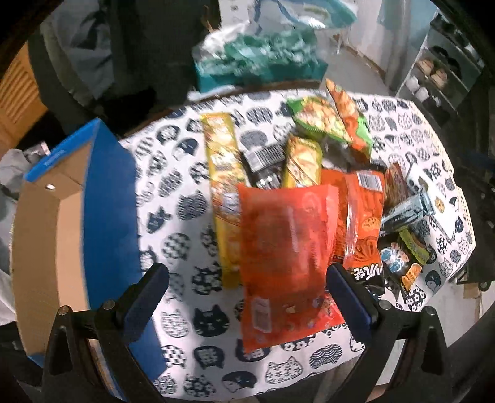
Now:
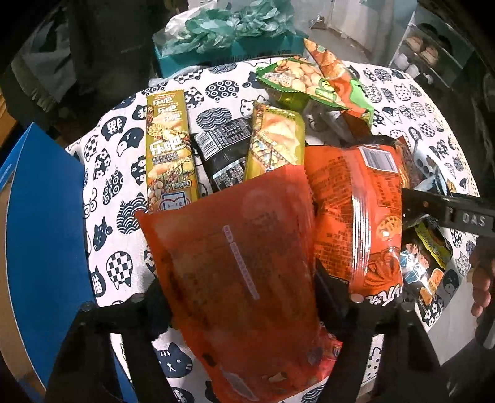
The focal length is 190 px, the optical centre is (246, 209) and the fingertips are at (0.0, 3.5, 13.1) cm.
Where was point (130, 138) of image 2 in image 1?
[187, 147]
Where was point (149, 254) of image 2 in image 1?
[206, 235]
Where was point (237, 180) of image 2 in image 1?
[274, 188]
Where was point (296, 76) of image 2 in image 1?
[319, 117]
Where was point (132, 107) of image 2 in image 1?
[185, 120]
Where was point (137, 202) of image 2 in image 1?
[196, 197]
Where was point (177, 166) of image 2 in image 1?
[232, 174]
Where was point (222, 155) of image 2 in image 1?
[265, 170]
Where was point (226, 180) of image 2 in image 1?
[267, 187]
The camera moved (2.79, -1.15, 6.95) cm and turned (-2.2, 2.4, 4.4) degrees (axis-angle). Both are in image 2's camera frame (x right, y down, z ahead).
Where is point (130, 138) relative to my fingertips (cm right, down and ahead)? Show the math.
In image 1: (187, 147)
Lens distortion: too large to triangulate
Depth by eye ≈ 17.6 cm
Right of the camera ≈ -13.1 cm
Down from the camera ≈ -8.0 cm
From the fingertips = (right, down, depth) − fingertips = (-13.1, -8.0, 17.6) − (0.0, 3.5, 13.1) = (-13.1, -11.5, 4.5) cm
Would closing now pinch that exact spot? no
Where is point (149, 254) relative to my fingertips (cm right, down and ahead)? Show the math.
In image 1: (206, 235)
Lens distortion: too large to triangulate
Depth by eye ≈ 14.1 cm
Right of the camera ≈ -8.1 cm
Down from the camera ≈ 3.8 cm
From the fingertips = (right, down, depth) − fingertips = (-8.1, 3.8, 14.1) − (0.0, 3.5, 13.1) = (-8.1, 0.3, 1.0) cm
Would closing now pinch that exact spot? no
